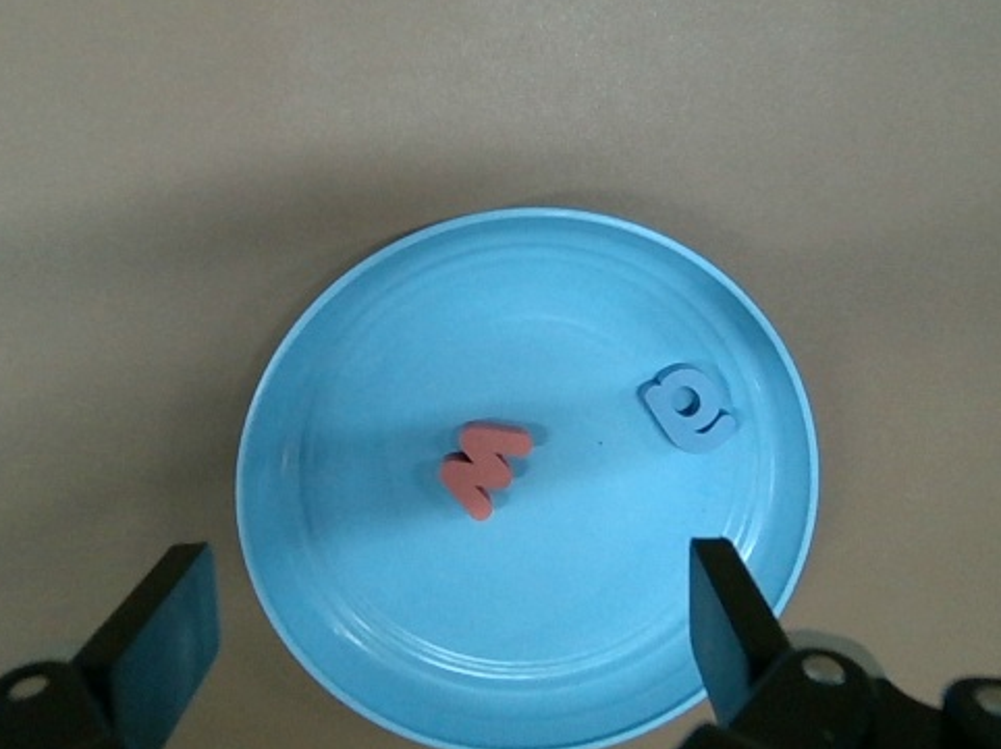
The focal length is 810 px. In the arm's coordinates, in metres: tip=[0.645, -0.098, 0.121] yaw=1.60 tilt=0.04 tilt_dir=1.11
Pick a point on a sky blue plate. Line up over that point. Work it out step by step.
Sky blue plate: pixel (518, 629)
Spot straight below the gripper: (458, 381)
Gap right in the picture ≈ 0.019 m
Gap up in the picture ≈ -0.096 m
Picture right, in the arm's axes = (cos(yaw), sin(yaw)) = (cos(1.60), sin(1.60)) = (-0.029, 1.000)
Picture up, in the arm's axes = (-sin(yaw), cos(yaw)) = (-1.000, -0.029)
Move = gap right × picture right + gap up × picture up = 0.019 × (-0.029, 1.000) + (-0.096) × (-1.000, -0.029) = (0.095, 0.022) m
Target = tip + move = (0.645, -0.098) + (0.095, 0.022) = (0.740, -0.076) m
Length of the move = √(0.095² + 0.022²) = 0.098 m
Lined up before the move (within 0.02 m)? 0.098 ≥ 0.02, so no
